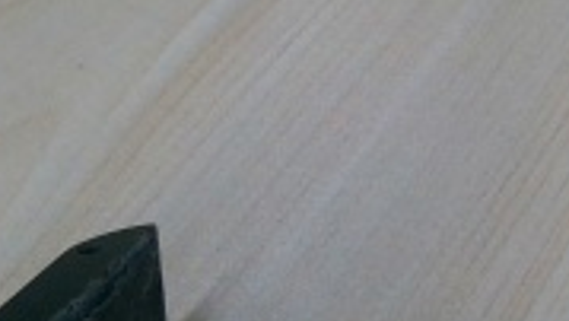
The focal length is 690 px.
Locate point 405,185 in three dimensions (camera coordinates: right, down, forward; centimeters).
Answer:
(2.1, 0.4, 11.5)

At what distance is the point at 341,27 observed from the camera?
137 mm

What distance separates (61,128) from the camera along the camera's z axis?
130 mm

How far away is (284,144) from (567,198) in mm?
49

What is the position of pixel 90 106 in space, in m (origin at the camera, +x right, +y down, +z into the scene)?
(-0.035, -0.009, 0.132)

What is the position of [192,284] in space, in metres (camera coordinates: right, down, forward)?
(-0.014, 0.020, 0.110)

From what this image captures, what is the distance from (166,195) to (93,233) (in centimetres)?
1.3

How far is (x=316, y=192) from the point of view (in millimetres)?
117

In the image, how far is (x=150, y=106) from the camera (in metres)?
0.131

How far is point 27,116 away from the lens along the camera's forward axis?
0.133m

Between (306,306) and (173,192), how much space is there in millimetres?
31

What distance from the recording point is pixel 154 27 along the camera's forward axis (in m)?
0.142

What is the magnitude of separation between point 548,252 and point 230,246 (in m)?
0.051

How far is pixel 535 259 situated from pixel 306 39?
0.060 meters

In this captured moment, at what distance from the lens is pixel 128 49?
0.139 metres

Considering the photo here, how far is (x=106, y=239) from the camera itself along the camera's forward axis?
8.6 centimetres

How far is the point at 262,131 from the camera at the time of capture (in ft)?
0.409
